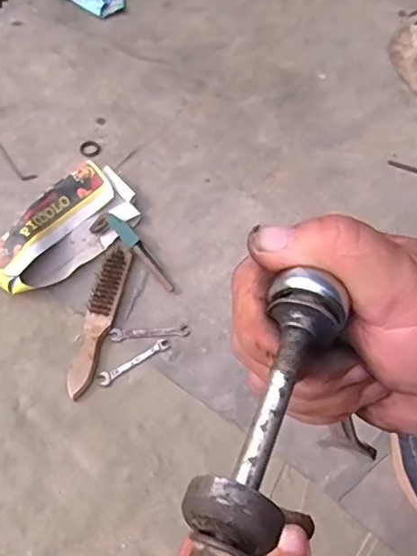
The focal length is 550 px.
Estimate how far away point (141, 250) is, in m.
0.89
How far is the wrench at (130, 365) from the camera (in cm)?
82.4
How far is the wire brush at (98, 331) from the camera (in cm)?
84.8
